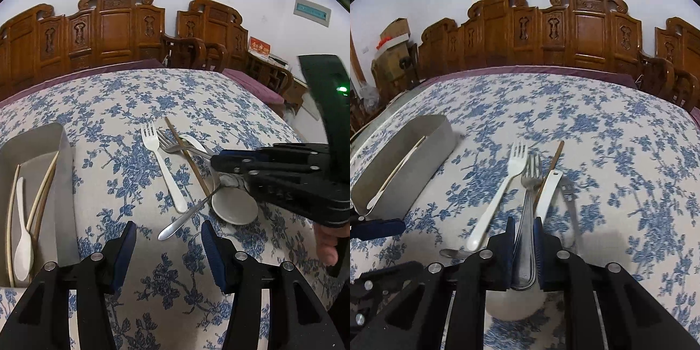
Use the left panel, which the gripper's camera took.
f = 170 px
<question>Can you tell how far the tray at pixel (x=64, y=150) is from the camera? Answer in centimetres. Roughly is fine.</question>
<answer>17 centimetres</answer>
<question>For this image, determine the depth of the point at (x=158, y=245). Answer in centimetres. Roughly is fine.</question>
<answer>16 centimetres</answer>
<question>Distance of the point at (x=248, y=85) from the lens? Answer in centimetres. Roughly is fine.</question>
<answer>86 centimetres</answer>
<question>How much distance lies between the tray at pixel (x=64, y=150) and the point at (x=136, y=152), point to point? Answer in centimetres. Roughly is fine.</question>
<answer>10 centimetres</answer>
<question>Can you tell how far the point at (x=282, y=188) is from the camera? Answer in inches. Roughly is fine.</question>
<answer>3 inches</answer>
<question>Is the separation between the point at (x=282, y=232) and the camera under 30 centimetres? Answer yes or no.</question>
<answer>yes</answer>
